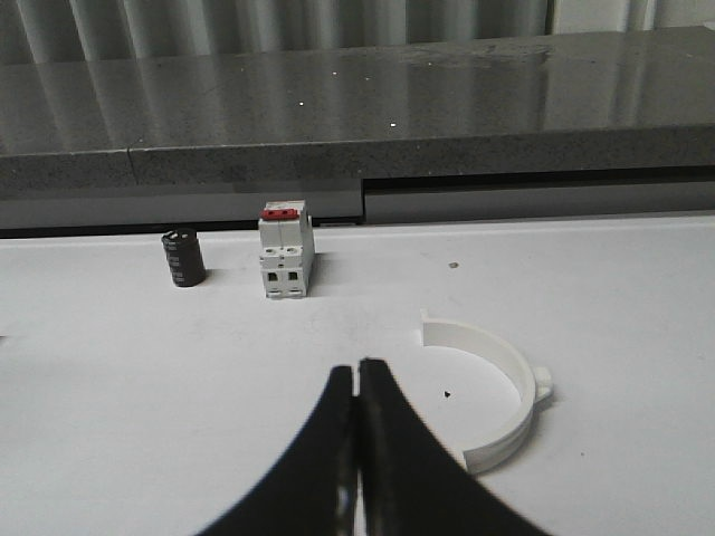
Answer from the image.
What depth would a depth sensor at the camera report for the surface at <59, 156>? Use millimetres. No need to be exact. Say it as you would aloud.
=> Five hundred forty-seven millimetres
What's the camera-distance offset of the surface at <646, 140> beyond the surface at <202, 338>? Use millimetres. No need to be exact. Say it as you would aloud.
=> Seventy-seven millimetres
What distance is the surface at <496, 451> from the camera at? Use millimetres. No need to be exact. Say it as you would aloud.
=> Three hundred one millimetres
